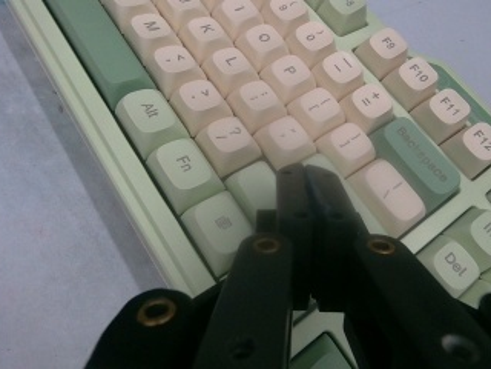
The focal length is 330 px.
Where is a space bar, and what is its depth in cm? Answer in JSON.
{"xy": [114, 66], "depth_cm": 11.9}
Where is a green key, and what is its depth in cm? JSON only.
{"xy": [405, 148], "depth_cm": 12.4}
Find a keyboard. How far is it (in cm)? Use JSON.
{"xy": [217, 89], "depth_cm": 12.3}
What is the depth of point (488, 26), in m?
0.246
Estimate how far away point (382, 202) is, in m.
0.116
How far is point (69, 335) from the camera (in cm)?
10.3
